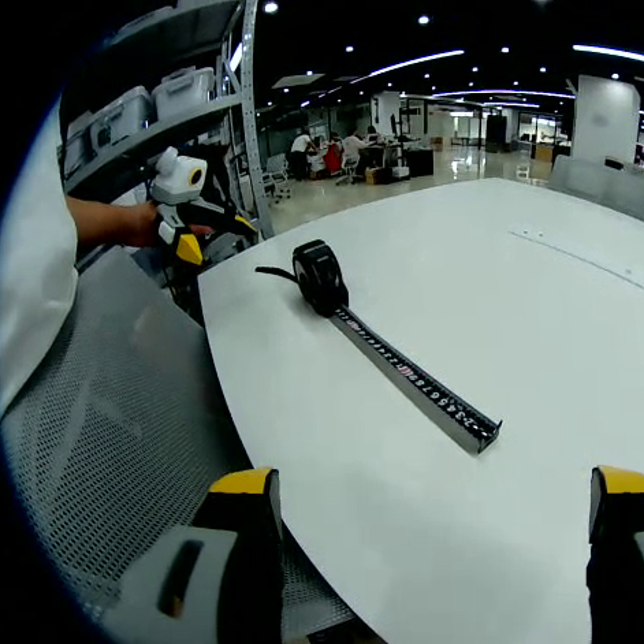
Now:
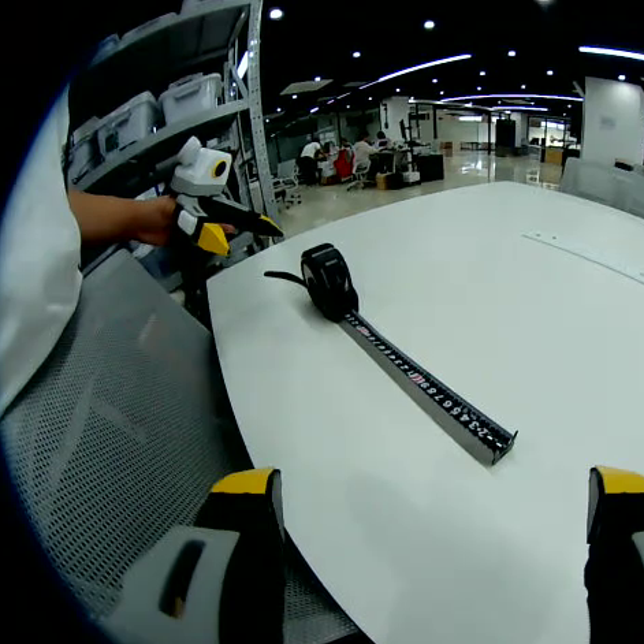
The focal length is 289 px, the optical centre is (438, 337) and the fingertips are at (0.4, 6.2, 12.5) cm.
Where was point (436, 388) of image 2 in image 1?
[424, 381]
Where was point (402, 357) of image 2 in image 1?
[391, 350]
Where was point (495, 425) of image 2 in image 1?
[481, 415]
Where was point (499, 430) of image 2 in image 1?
[484, 420]
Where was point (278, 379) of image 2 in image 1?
[271, 374]
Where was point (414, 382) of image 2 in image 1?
[403, 374]
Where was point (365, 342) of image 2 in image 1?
[355, 336]
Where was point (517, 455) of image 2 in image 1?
[502, 444]
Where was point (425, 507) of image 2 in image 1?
[417, 500]
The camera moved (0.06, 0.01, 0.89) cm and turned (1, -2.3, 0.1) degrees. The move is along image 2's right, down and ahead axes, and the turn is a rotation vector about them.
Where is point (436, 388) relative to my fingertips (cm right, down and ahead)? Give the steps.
Same point in image 1: (424, 381)
Lens distortion: small
Without the rotation = (424, 381) rotated by (-1, 2.3, -0.1) degrees = (436, 386)
Disparity in y = 386 - 388 = -2 px, too small to triangulate
Depth ≈ 24.1 cm
Right of the camera ≈ -0.1 cm
Down from the camera ≈ 4.4 cm
Offset = (right, down, depth) - fingertips = (-0.1, 4.4, 24.1) - (0.4, 6.2, 12.5) = (-0.5, -1.8, 11.6) cm
Between the fingers? no
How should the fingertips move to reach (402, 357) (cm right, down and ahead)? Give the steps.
Same point in image 1: (391, 350)
Lens distortion: small
Without the rotation = (391, 350) rotated by (-1, 2.3, -0.1) degrees = (403, 355)
Disparity in y = 355 - 357 = -2 px, too small to triangulate
Depth ≈ 27.7 cm
Right of the camera = (x - centre x) * depth / focal length = (402 - 438) * 27.7 / 289 = -3.5 cm
Down from the camera = (y - centre y) * depth / focal length = (357 - 337) * 27.7 / 289 = 1.9 cm
Offset = (right, down, depth) - fingertips = (-3.5, 1.9, 27.7) - (0.4, 6.2, 12.5) = (-3.9, -4.3, 15.2) cm
Between the fingers? no
